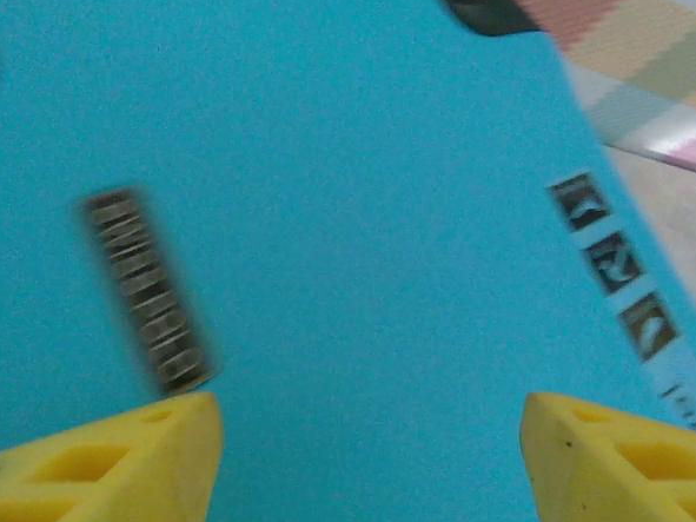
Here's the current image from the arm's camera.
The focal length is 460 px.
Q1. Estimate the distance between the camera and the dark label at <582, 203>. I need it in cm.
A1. 19.1 cm

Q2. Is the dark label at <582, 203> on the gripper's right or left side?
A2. right

